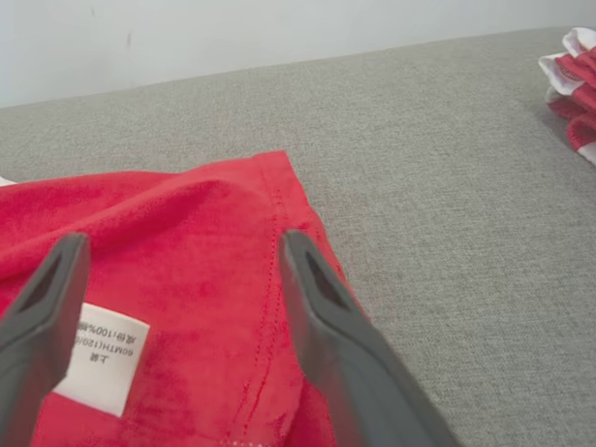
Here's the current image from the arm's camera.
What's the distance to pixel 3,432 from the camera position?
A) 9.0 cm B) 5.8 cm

B

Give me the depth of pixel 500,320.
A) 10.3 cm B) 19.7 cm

B

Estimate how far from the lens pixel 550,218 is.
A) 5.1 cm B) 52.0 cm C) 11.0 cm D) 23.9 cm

D

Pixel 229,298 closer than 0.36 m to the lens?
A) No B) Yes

B

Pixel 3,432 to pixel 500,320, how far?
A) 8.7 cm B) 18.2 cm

B

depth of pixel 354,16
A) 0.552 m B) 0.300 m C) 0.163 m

A

